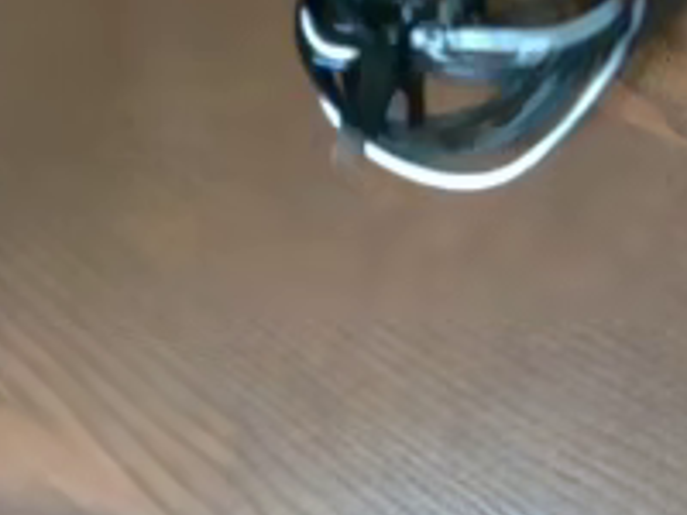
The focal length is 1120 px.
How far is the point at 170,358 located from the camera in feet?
1.258

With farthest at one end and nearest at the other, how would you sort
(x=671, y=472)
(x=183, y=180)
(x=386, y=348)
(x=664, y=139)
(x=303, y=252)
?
1. (x=183, y=180)
2. (x=303, y=252)
3. (x=386, y=348)
4. (x=664, y=139)
5. (x=671, y=472)

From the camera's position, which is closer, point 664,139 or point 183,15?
point 664,139

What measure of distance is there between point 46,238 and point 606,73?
21.5 centimetres

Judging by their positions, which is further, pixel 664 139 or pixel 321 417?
pixel 321 417

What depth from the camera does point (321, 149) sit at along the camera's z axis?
37.5 centimetres

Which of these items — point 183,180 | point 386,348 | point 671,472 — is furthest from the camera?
point 183,180

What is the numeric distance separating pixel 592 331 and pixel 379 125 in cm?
9.7

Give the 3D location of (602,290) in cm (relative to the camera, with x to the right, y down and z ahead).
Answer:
(7.5, 0.9, 31.6)

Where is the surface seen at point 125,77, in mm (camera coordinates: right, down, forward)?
(-80, -67, 425)

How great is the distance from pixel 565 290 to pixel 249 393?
11.0 centimetres

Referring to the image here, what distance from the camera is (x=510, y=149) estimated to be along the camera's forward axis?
341 mm

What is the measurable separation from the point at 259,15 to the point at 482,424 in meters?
0.171

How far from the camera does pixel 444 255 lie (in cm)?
34.3

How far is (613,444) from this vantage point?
304 millimetres

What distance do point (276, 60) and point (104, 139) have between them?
0.076 meters

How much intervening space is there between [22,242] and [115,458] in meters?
0.096

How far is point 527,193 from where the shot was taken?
335 mm

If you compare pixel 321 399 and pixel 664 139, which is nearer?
pixel 664 139

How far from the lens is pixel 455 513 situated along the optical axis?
0.321 metres

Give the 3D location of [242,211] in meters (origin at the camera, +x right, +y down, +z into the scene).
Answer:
(-0.033, -0.016, 0.384)

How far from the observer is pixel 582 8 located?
34.0 centimetres

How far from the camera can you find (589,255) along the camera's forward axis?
0.321 metres
